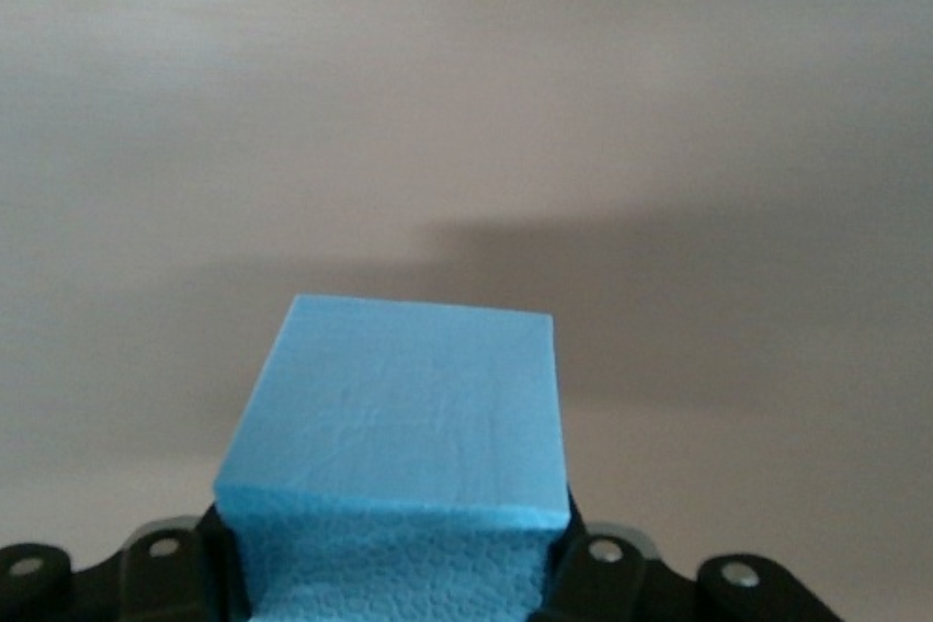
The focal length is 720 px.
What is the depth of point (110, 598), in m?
0.108
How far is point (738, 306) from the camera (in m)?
0.223
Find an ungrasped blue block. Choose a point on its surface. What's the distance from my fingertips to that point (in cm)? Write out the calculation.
Where the fingertips would meet: pixel (403, 511), depth ~ 16.4 cm
Ungrasped blue block: pixel (392, 483), depth ~ 12.3 cm
Forward = object depth - fingertip depth = 12.3 - 16.4 = -4.1 cm
Right of the fingertips ~ 0.1 cm
Down from the fingertips ~ -2.1 cm
Total distance = sqrt(forward**2 + right**2 + down**2) = sqrt((-4.1)**2 + 0.1**2 + (-2.1)**2) = 4.6 cm
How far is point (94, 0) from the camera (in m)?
0.205
